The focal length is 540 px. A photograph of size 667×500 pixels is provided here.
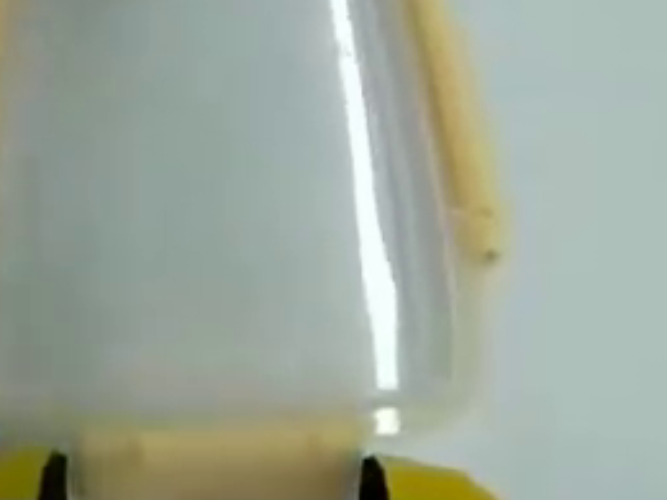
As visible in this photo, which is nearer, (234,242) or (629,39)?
(234,242)

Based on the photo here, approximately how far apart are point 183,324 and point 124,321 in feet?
0.048

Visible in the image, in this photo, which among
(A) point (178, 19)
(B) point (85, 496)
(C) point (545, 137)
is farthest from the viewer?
(C) point (545, 137)

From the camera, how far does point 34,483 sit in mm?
83

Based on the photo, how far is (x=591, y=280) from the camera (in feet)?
0.540

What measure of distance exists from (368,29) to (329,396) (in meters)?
0.115

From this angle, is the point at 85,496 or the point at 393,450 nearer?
the point at 85,496

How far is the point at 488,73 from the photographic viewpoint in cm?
17.8

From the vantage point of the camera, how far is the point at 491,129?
171 mm

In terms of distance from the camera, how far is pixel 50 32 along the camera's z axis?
0.141 metres

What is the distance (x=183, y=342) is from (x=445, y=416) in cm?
7.2

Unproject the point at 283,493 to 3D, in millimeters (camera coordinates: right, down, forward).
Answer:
(-9, 57, 119)

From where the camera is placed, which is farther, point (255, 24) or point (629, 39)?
point (629, 39)

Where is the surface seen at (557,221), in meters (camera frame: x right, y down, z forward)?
(0.074, -0.008, 0.167)

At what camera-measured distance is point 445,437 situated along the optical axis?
0.453 feet

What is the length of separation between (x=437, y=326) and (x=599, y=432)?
0.069 meters

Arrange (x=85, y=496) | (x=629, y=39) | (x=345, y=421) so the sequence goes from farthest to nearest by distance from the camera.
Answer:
(x=629, y=39) → (x=345, y=421) → (x=85, y=496)

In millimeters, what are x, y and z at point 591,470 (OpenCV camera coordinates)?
(85, 68, 147)

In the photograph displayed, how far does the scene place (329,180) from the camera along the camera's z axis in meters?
0.149

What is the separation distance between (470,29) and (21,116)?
15.4cm

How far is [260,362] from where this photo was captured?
0.429 ft

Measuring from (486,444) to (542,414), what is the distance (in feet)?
0.070

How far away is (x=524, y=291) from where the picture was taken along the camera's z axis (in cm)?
15.7
